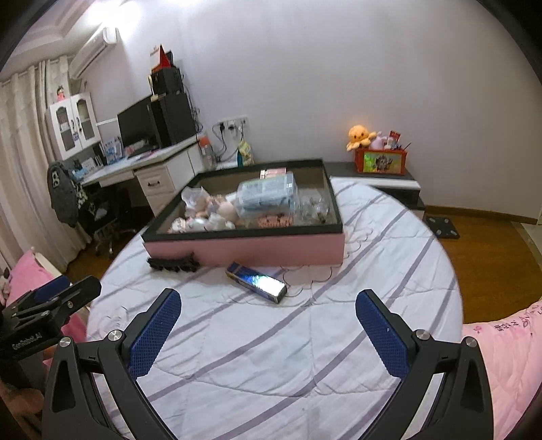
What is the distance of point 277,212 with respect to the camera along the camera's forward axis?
0.297 meters

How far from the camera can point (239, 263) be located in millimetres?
269

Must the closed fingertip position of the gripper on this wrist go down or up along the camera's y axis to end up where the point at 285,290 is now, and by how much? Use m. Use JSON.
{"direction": "down", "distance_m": 0.027}

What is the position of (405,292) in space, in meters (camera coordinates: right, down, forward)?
(0.153, 0.067, 0.188)

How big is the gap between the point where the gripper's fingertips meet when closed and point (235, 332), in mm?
97

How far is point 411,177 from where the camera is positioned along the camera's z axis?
3.428 ft

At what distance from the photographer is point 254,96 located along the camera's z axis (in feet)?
4.011

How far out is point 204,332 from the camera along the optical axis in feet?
0.647

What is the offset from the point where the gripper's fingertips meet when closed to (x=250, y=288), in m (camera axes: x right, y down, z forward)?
(-0.020, 0.029, 0.107)

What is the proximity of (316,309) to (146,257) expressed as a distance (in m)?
0.286

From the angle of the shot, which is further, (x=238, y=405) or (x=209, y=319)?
(x=209, y=319)

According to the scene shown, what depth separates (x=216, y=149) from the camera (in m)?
1.523

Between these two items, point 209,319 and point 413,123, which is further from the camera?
point 413,123

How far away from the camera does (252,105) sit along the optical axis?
1.268m

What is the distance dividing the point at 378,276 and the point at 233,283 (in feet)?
0.573

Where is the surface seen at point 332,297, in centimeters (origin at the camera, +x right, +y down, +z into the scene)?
(7.0, 7.0, 20.9)

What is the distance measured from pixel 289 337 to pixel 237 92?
5.002 ft

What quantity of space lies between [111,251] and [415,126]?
267.9 cm

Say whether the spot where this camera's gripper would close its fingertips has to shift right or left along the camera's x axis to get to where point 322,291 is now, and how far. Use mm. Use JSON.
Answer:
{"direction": "right", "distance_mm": 60}

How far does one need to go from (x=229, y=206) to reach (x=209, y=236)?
3.44 inches

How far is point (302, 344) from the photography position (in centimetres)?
17.3

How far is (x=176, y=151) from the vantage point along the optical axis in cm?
117.2

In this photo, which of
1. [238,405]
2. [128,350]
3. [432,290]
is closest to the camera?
[128,350]

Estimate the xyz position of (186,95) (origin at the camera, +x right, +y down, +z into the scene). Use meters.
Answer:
(-0.593, -1.002, 1.208)

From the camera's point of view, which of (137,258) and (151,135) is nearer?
(137,258)

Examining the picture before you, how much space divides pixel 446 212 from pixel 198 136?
6.988 feet

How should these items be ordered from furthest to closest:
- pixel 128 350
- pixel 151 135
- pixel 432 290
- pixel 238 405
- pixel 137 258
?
pixel 151 135 → pixel 137 258 → pixel 432 290 → pixel 238 405 → pixel 128 350
